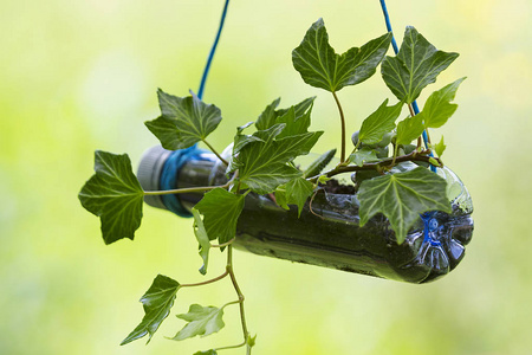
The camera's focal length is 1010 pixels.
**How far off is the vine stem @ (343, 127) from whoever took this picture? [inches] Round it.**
Somewhere near 24in.

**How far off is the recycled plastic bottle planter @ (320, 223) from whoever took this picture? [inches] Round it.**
Somewhere near 27in.

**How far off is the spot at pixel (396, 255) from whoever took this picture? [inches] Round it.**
Somewhere near 25in.

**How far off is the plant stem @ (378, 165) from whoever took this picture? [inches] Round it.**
Somewhere near 24in.

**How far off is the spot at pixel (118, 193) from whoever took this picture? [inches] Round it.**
Somewhere near 26in.

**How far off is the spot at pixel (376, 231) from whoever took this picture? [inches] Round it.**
Somewhere near 26in.

